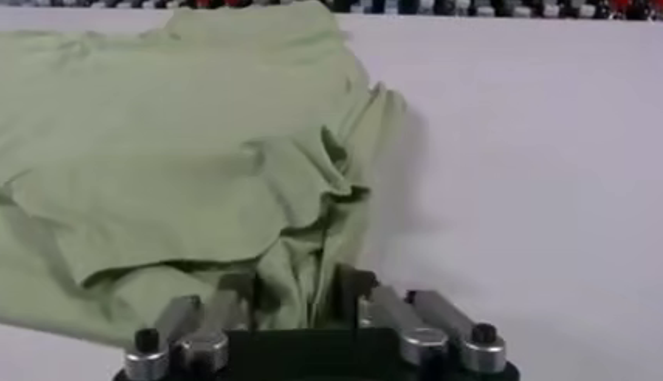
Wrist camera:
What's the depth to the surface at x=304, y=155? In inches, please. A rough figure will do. 11 inches
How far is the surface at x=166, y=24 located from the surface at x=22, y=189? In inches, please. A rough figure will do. 12 inches
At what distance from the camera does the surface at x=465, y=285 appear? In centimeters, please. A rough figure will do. 25 centimeters
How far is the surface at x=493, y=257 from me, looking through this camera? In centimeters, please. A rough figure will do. 26 centimeters
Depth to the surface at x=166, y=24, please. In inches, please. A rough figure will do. 20 inches
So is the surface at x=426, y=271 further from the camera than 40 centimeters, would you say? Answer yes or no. No
